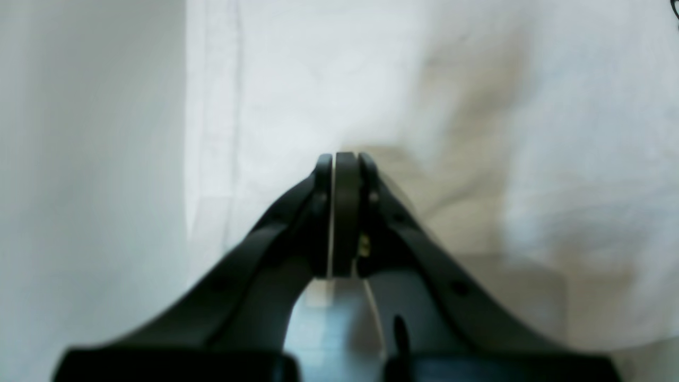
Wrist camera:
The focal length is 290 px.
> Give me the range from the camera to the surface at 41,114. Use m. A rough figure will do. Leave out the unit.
0.17
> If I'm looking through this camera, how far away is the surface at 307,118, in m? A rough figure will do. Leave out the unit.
0.15
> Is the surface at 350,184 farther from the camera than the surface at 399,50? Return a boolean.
False
